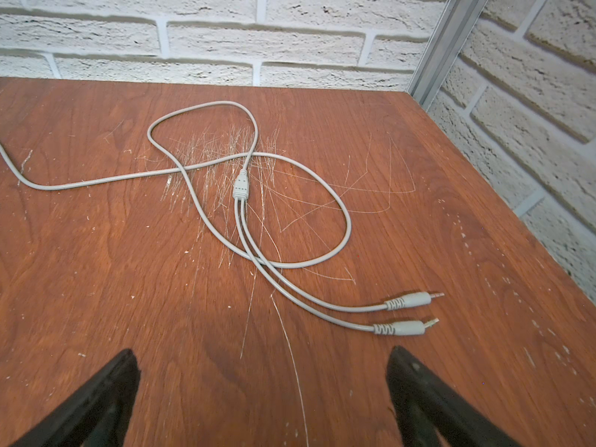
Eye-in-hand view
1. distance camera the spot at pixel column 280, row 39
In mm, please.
Estimated at 377 millimeters.
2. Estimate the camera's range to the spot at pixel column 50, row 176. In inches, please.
About 8 inches.
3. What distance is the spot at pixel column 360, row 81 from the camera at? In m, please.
I'd say 0.45 meters.
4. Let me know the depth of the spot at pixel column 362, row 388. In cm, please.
Maybe 16 centimeters.
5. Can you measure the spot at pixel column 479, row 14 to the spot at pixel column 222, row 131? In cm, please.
Looks like 39 centimeters.
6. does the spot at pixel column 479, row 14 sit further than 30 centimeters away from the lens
yes
